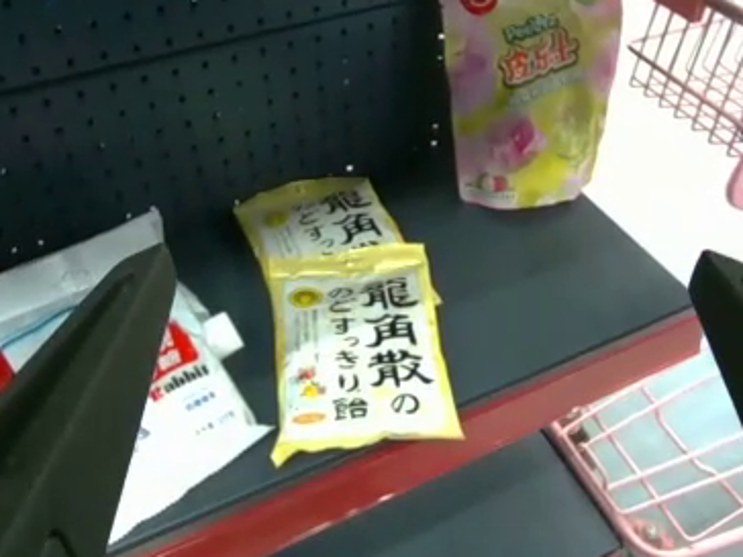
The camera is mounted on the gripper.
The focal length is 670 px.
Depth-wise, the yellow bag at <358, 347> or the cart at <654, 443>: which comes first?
yellow bag
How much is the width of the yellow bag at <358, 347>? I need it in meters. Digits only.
0.120
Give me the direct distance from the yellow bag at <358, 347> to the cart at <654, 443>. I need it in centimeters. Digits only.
72.6
